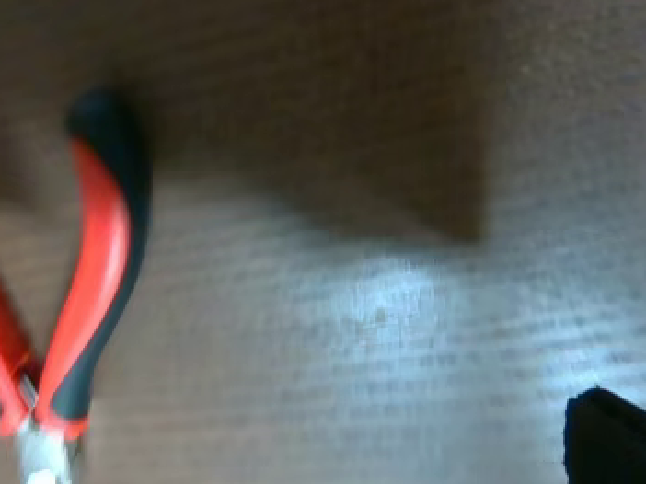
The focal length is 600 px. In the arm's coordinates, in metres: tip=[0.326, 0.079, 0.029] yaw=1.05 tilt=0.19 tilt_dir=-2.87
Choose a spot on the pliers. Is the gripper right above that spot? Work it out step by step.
Pliers: at (39, 391)
Going straight down, the gripper lands at: (296, 304)
Error right in the image ≈ -0.060 m
Error up in the image ≈ -0.024 m
Image right, in the arm's axes = (cos(yaw), sin(yaw)) = (cos(1.05), sin(1.05)) = (0.498, 0.867)
Image up, in the arm's axes = (-sin(yaw), cos(yaw)) = (-0.867, 0.498)
Move = error right * image right + error up * image up = -0.060 * (0.498, 0.867) + (-0.024) * (-0.867, 0.498) = (-0.009, -0.064) m
Target = tip + move = (0.326, 0.079) + (-0.009, -0.064) = (0.317, 0.015) m
Length of the move = sqrt((-0.009)^2 + (-0.064)^2) = 0.065 m
Lined up (within 0.02 m)? 0.065 >= 0.02, so no
